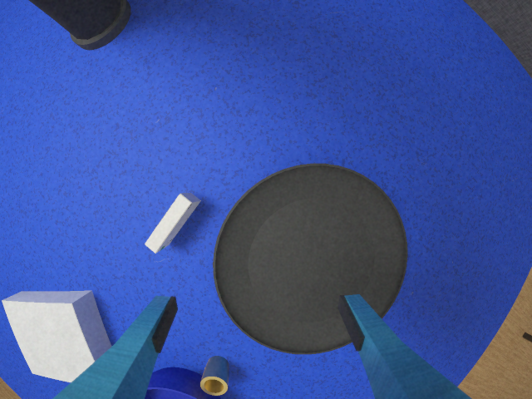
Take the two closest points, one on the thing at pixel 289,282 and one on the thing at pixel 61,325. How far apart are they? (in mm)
167 millimetres
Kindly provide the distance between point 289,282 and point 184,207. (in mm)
137 millimetres
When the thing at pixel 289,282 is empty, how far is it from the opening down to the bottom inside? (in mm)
16 millimetres
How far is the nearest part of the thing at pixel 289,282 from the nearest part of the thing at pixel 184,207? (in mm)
32 millimetres
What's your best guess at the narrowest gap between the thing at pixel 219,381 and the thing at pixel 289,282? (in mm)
51 millimetres
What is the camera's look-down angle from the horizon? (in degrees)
87 deg
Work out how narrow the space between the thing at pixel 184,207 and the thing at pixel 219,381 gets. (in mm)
144 millimetres
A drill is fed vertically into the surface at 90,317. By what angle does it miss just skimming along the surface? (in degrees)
0 deg
